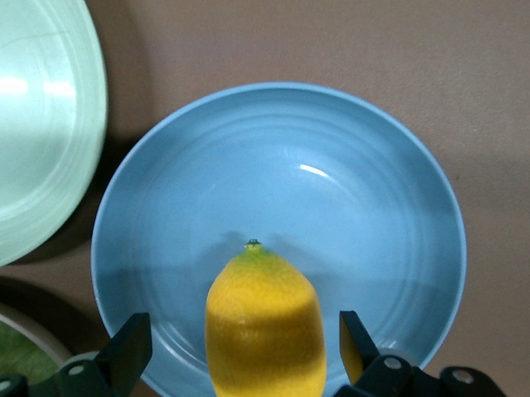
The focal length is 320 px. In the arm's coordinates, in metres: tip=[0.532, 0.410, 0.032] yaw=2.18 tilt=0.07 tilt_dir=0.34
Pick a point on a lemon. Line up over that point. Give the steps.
Lemon: pixel (266, 349)
Spot straight below the gripper: (245, 316)
Error right in the image ≈ 0.011 m
Error up in the image ≈ 0.001 m
Image right, in the arm's axes = (cos(yaw), sin(yaw)) = (cos(2.18), sin(2.18)) = (-0.572, 0.820)
Image up, in the arm's axes = (-sin(yaw), cos(yaw)) = (-0.820, -0.572)
Move = error right * image right + error up * image up = 0.011 * (-0.572, 0.820) + 0.001 * (-0.820, -0.572) = (-0.007, 0.008) m
Goal = tip + move = (0.532, 0.410) + (-0.007, 0.008) = (0.525, 0.418) m
Length of the move = sqrt((-0.007)^2 + 0.008^2) = 0.011 m
Lined up before the move (within 0.02 m)? 0.011 < 0.02, so yes
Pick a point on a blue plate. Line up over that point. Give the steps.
Blue plate: pixel (296, 167)
Spot straight below the gripper: (245, 316)
Error right in the image ≈ 0.028 m
Error up in the image ≈ 0.073 m
Image right, in the arm's axes = (cos(yaw), sin(yaw)) = (cos(2.18), sin(2.18)) = (-0.572, 0.820)
Image up, in the arm's axes = (-sin(yaw), cos(yaw)) = (-0.820, -0.572)
Move = error right * image right + error up * image up = 0.028 * (-0.572, 0.820) + 0.073 * (-0.820, -0.572) = (-0.076, -0.019) m
Goal = tip + move = (0.532, 0.410) + (-0.076, -0.019) = (0.456, 0.391) m
Length of the move = sqrt((-0.076)^2 + (-0.019)^2) = 0.078 m
Lined up before the move (within 0.02 m)? 0.078 >= 0.02, so no
